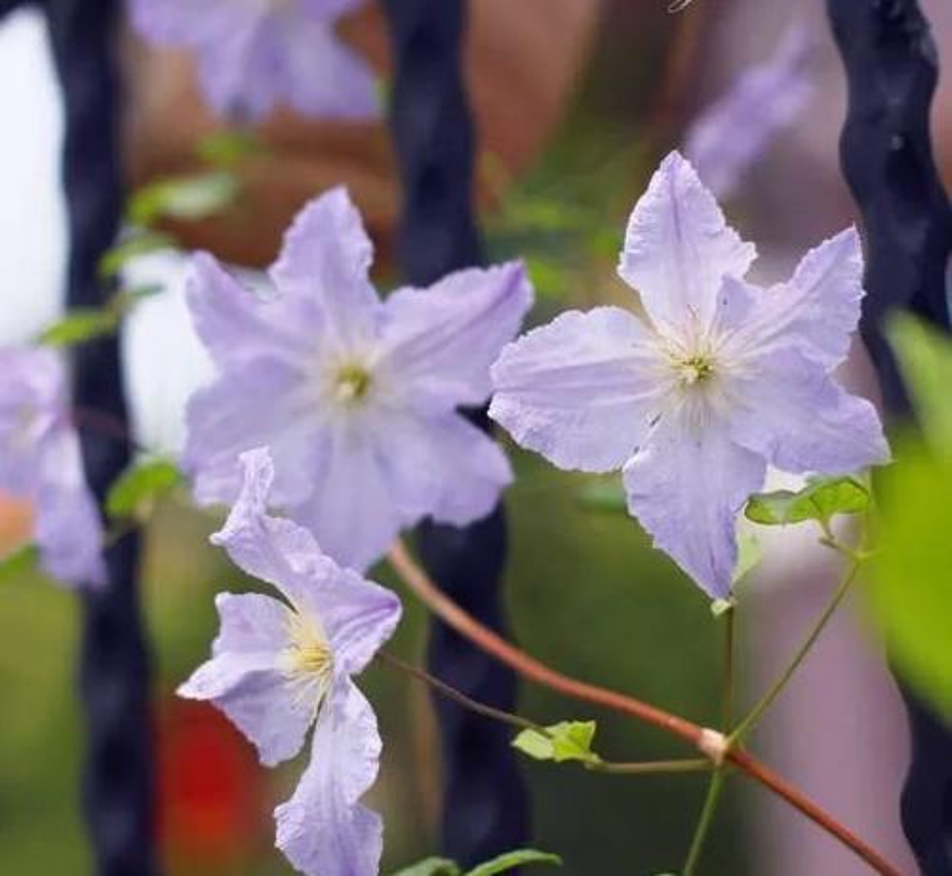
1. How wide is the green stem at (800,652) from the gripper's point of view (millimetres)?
The green stem at (800,652) is approximately 2mm in width.
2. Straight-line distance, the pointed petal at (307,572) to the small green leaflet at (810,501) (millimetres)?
Measured in 3D, the distance from the pointed petal at (307,572) to the small green leaflet at (810,501) is 94mm.
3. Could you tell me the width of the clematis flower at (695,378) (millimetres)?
The clematis flower at (695,378) has a width of 66mm.
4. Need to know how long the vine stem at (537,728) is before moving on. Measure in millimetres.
Physically, the vine stem at (537,728) is about 63mm in length.
